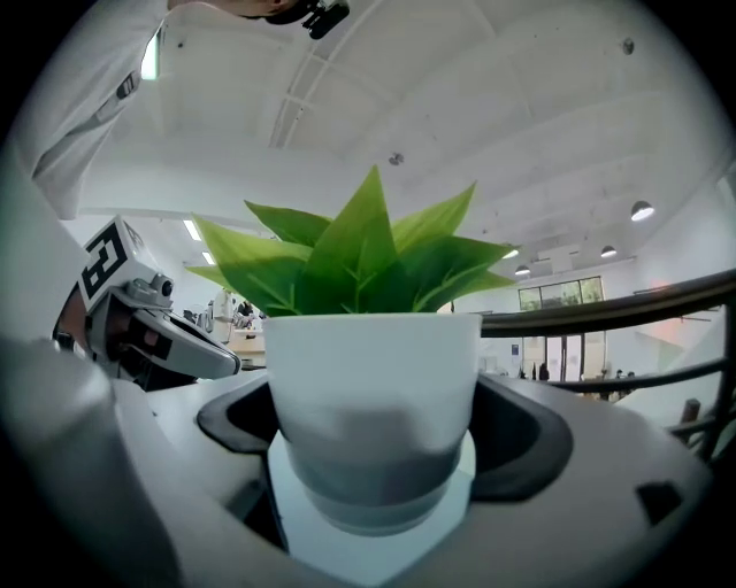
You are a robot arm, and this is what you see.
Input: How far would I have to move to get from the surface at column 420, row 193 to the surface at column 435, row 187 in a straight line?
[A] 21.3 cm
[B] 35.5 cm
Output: B
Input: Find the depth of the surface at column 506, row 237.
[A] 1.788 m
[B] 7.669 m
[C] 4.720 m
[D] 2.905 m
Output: C
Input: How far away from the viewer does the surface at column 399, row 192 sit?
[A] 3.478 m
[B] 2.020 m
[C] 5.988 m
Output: A
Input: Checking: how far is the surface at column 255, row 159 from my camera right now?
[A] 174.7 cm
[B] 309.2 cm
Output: A
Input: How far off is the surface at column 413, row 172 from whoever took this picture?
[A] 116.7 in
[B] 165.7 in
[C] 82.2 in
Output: A
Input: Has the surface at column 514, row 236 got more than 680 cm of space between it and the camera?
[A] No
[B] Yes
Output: A
